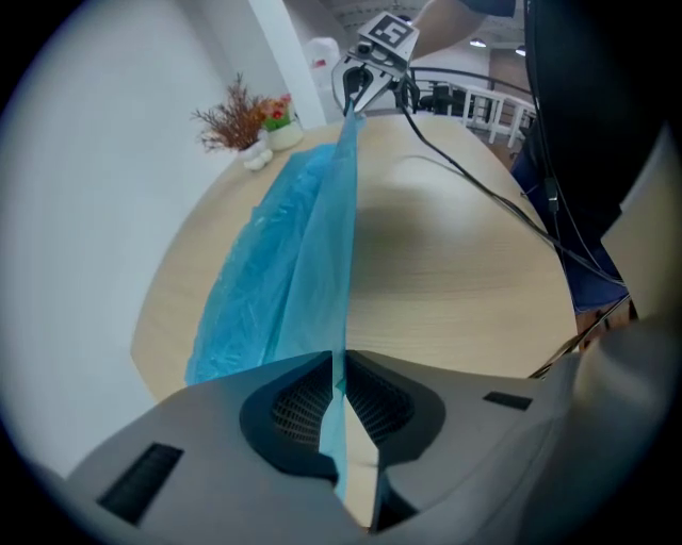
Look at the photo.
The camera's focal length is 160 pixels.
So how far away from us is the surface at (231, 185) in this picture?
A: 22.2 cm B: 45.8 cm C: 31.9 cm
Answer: B
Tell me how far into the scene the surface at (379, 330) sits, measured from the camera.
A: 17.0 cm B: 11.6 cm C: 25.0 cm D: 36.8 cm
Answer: A
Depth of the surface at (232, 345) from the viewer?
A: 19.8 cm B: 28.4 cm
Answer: A
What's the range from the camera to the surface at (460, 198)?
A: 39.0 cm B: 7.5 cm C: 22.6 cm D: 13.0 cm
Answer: C
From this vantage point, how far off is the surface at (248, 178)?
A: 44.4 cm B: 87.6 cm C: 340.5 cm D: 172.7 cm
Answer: A
